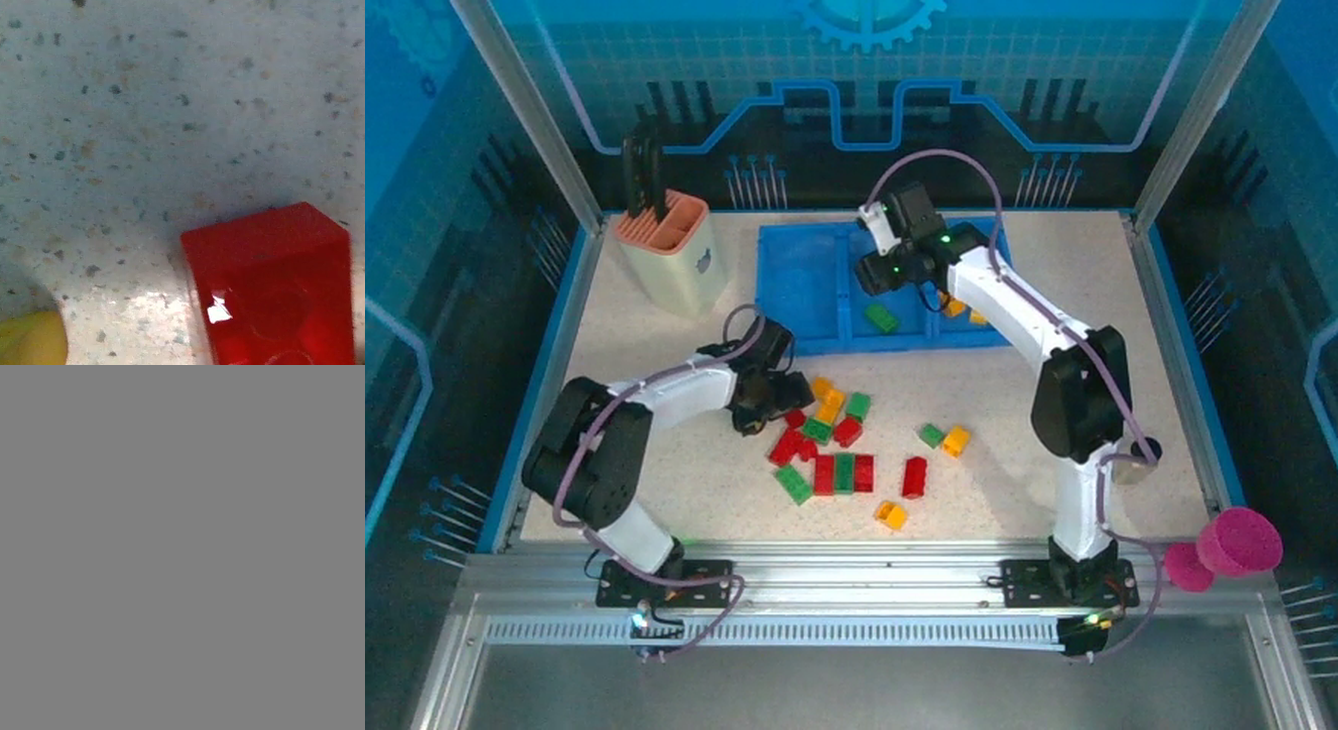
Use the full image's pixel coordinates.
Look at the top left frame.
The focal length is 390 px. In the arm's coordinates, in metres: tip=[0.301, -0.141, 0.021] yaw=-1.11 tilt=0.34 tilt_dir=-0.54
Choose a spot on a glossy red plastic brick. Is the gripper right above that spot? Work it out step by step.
Glossy red plastic brick: pixel (272, 323)
Going straight down, the gripper lands at: (222, 334)
Gap right in the image ≈ 0.007 m
Gap up in the image ≈ 0.010 m
Image right, in the arm's axes = (cos(yaw), sin(yaw)) = (cos(-1.11), sin(-1.11)) = (0.445, -0.896)
Image up, in the arm's axes = (-sin(yaw), cos(yaw)) = (0.896, 0.445)
Move = gap right * image right + gap up * image up = 0.007 * (0.445, -0.896) + 0.010 * (0.896, 0.445) = (0.012, -0.002) m
Target = tip + move = (0.301, -0.141) + (0.012, -0.002) = (0.313, -0.143) m
Length of the move = sqrt(0.012^2 + (-0.002)^2) = 0.012 m
Lined up (within 0.02 m)? 0.012 < 0.02, so yes
